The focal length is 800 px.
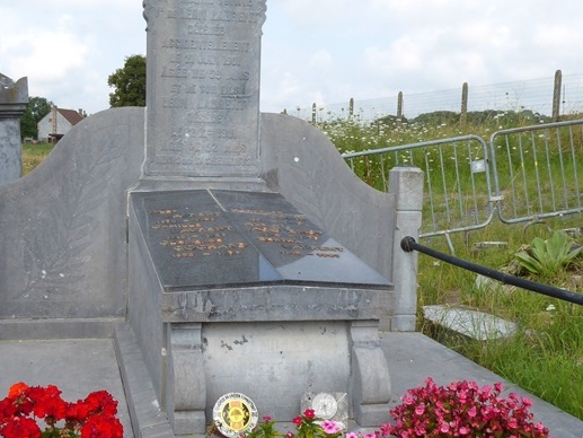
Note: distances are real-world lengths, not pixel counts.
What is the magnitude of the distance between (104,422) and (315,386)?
1.17 m

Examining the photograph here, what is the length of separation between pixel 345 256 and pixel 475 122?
1525cm

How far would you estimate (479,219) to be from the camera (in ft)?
32.0

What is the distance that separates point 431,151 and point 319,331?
375 inches

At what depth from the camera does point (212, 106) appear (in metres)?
5.51

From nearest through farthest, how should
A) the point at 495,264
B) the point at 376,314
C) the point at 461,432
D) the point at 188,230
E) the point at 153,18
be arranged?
the point at 461,432 < the point at 376,314 < the point at 188,230 < the point at 153,18 < the point at 495,264

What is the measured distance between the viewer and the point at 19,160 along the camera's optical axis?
875cm

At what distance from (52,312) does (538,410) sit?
10.5 feet

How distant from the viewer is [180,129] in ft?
17.9

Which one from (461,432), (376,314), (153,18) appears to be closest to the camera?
(461,432)

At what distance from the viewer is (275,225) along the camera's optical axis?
4.56m

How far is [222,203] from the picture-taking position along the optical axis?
16.0ft

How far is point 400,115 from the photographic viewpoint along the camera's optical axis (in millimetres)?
21122

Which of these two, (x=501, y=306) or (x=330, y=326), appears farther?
(x=501, y=306)

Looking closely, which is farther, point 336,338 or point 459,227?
point 459,227

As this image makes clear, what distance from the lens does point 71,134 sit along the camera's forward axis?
5.38 meters

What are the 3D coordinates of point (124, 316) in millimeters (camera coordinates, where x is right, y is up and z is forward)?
(-1182, -691, 5606)

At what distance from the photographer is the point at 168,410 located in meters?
3.56

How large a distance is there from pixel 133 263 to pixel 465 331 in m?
2.33

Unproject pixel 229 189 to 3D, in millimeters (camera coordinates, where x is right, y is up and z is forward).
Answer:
(-428, 205, 5476)

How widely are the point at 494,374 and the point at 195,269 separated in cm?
216

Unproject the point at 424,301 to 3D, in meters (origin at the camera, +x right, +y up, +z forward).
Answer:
(1.12, -0.70, 6.84)
